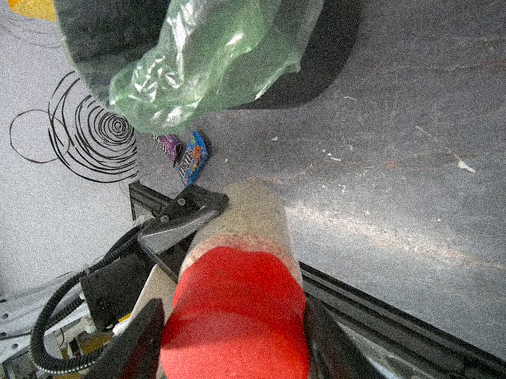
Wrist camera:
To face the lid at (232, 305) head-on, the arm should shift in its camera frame up.
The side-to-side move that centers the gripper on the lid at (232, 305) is 1 mm to the left.
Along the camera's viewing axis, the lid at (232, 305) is 79 mm out.
